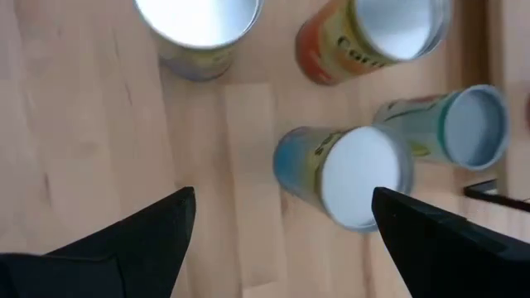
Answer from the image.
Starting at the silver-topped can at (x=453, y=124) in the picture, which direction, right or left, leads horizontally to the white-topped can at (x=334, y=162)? left
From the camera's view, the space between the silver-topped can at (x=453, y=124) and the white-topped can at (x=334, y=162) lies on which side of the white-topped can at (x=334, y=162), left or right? right
